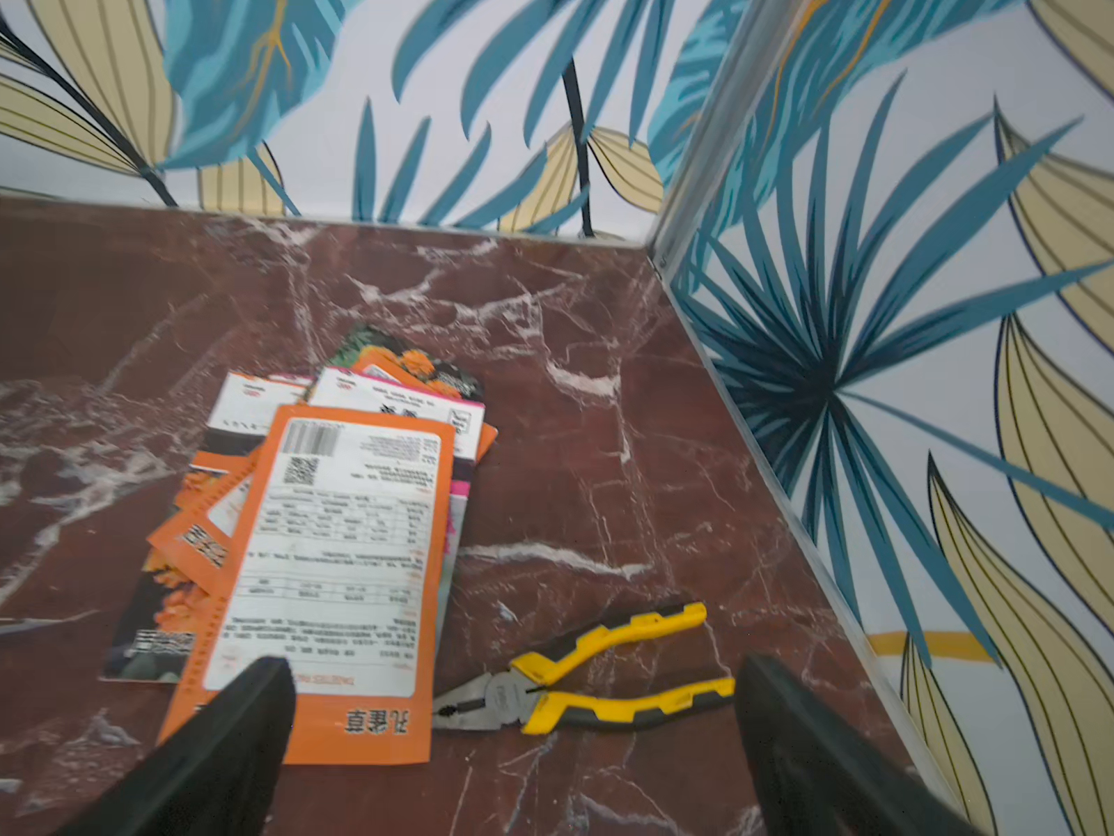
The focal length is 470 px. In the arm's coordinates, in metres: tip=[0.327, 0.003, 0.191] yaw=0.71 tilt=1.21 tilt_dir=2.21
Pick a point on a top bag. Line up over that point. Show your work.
Top bag: pixel (326, 551)
Where the gripper would land: (445, 787)
Offset right in the picture ≈ -0.077 m
Offset up in the picture ≈ 0.093 m
Picture right, in the arm's axes = (cos(yaw), sin(yaw)) = (cos(0.71), sin(0.71)) = (0.758, 0.652)
Picture up, in the arm's axes = (-sin(yaw), cos(yaw)) = (-0.652, 0.758)
Move = offset right * picture right + offset up * picture up = -0.077 * (0.758, 0.652) + 0.093 * (-0.652, 0.758) = (-0.119, 0.020) m
Goal = tip + move = (0.327, 0.003) + (-0.119, 0.020) = (0.208, 0.023) m
Length of the move = sqrt((-0.119)^2 + 0.020^2) = 0.121 m
Lined up to begin with (within 0.02 m)? 0.121 >= 0.02, so no
